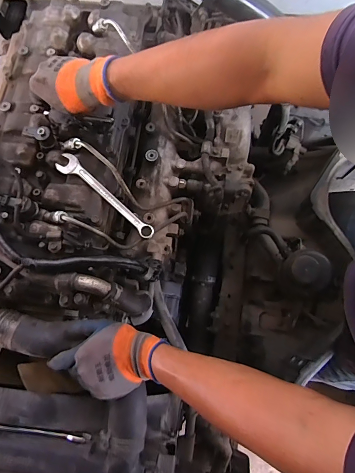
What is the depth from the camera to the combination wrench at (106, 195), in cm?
52.5
